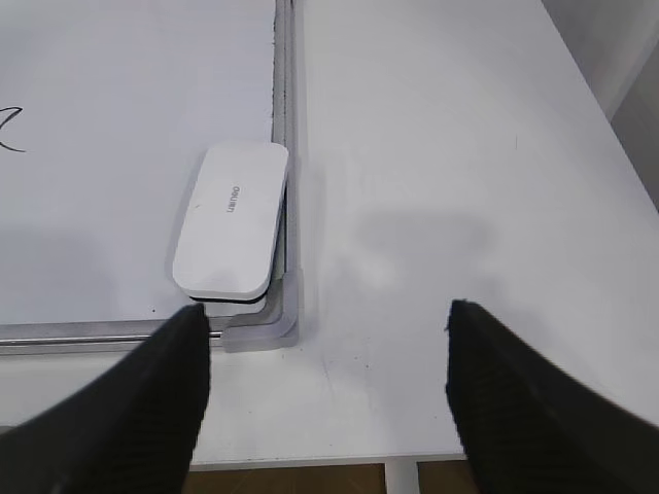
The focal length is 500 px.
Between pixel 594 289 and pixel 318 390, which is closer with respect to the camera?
pixel 318 390

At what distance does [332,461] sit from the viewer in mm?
292

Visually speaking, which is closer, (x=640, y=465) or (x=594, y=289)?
(x=640, y=465)

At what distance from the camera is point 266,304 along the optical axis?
0.331m

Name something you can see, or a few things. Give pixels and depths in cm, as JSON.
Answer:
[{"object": "white table", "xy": [442, 155], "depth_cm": 43.5}]

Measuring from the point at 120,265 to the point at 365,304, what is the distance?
17.2 centimetres

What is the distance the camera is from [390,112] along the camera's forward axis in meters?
0.466

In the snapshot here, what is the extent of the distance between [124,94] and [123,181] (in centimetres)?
10.8

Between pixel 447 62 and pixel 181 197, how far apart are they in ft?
0.982

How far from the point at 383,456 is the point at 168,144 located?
0.961 ft

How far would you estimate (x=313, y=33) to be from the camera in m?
0.537

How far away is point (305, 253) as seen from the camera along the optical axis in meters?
0.373

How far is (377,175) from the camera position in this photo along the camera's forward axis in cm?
42.1

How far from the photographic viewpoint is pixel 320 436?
0.298 meters

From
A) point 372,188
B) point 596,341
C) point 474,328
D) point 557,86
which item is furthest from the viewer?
point 557,86

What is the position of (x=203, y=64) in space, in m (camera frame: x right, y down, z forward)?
(-0.124, -0.158, 0.490)

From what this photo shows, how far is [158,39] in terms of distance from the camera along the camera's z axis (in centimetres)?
51.2

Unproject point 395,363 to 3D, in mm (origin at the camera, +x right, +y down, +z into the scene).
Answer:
(41, 87, 325)
